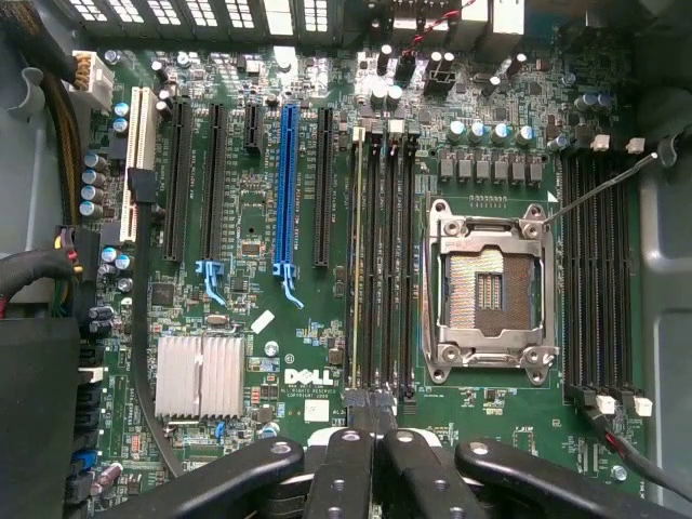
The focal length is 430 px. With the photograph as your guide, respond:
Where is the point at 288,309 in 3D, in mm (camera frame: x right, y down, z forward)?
(-32, 25, 238)

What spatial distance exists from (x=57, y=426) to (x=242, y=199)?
5.63 inches

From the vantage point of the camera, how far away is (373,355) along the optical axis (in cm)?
23.3

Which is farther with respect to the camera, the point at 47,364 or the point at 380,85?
the point at 380,85

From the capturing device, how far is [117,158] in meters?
0.237

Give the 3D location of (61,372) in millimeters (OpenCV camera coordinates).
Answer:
(-131, 50, 195)

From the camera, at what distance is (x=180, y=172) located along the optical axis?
0.237 metres

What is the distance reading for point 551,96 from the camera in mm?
255

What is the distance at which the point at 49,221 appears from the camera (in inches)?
8.76

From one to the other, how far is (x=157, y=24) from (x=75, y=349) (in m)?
0.181

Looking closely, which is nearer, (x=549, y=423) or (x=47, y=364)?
(x=47, y=364)

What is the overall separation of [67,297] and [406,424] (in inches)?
7.31

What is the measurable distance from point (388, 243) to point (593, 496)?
0.555 ft

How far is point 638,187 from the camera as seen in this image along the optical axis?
0.253 m

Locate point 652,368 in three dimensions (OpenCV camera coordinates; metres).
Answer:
(0.173, 0.058, 0.237)

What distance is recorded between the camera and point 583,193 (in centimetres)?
24.7

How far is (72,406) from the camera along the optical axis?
0.205 meters

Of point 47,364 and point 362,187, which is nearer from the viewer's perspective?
point 47,364

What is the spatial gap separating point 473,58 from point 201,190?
180mm

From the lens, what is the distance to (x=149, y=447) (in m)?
0.230

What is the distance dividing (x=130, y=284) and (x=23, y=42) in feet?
0.397
